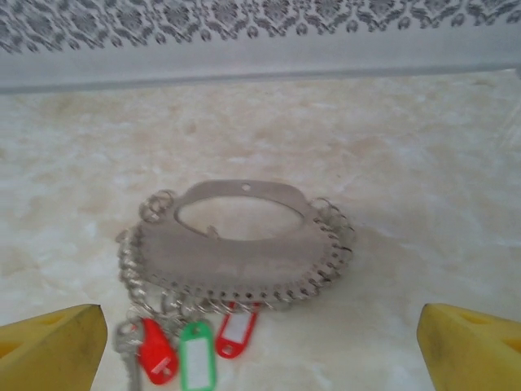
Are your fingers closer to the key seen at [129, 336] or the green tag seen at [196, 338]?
The green tag
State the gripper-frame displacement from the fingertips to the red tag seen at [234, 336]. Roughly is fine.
19 millimetres to the left, then 111 millimetres down, then 91 millimetres forward
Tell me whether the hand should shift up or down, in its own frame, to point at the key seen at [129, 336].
Down
